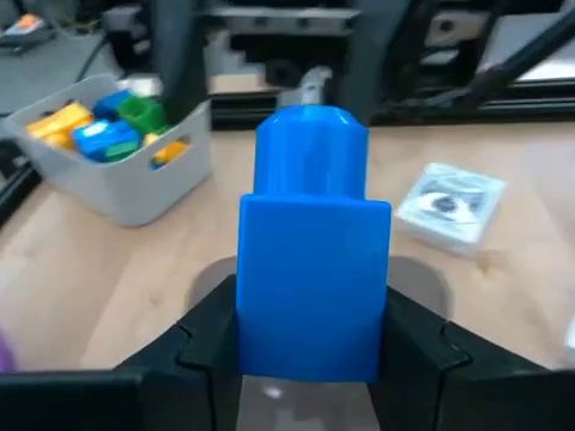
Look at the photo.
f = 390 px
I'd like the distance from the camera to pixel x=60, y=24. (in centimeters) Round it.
Approx. 368 cm

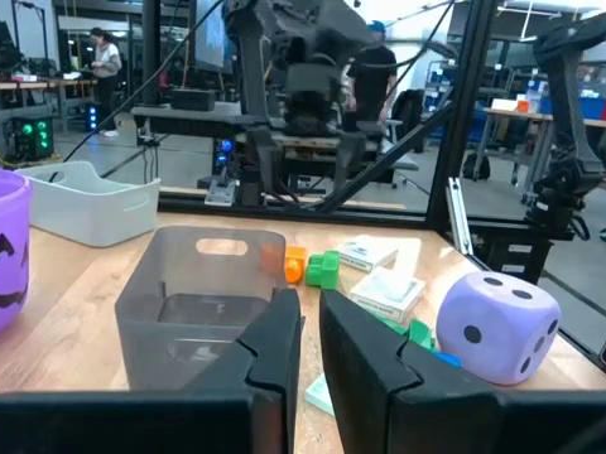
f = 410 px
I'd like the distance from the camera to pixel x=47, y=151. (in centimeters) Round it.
Approx. 406 cm

